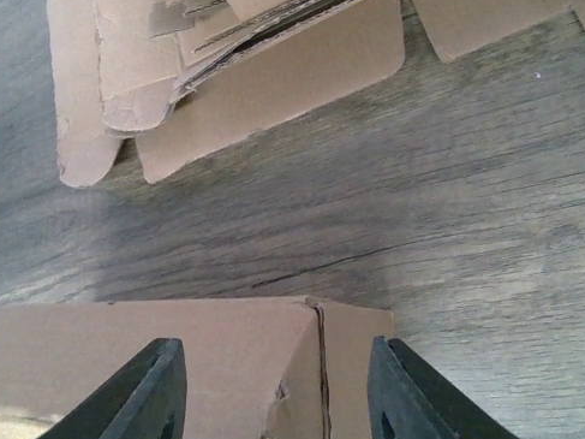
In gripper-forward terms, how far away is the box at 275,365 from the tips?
16 mm
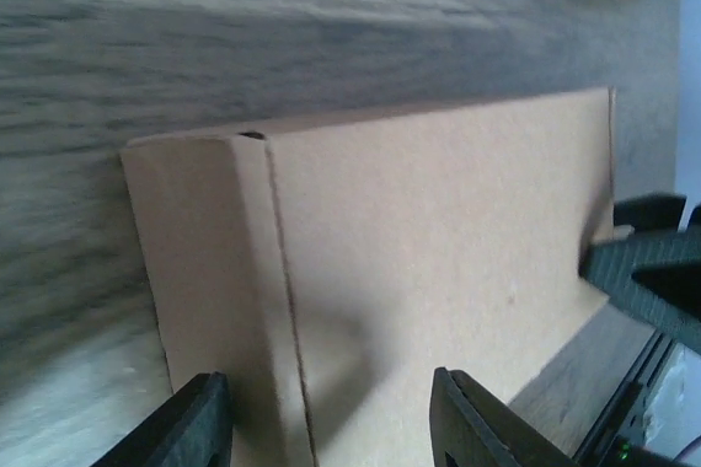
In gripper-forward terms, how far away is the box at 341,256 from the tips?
9 mm
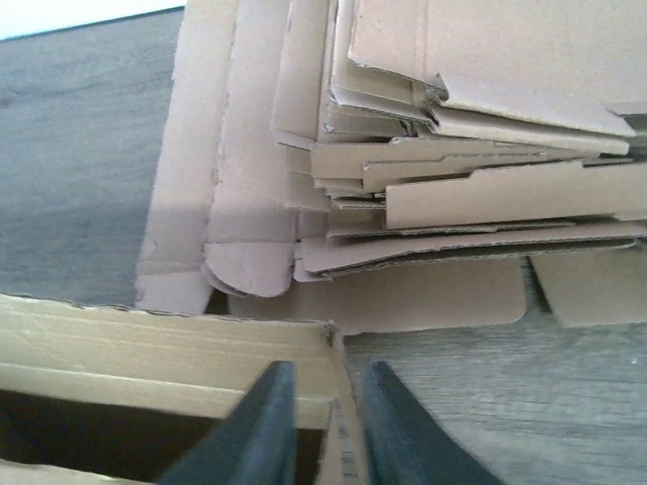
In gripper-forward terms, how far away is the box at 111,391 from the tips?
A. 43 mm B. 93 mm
A
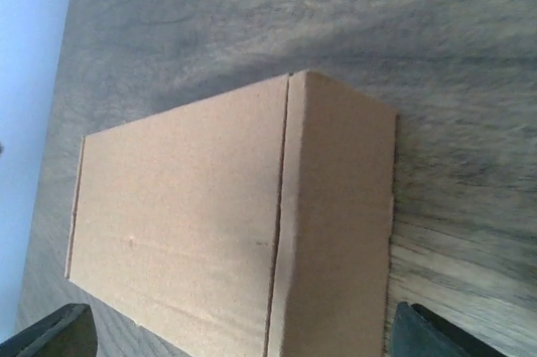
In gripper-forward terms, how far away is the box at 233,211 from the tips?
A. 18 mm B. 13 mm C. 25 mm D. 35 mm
D
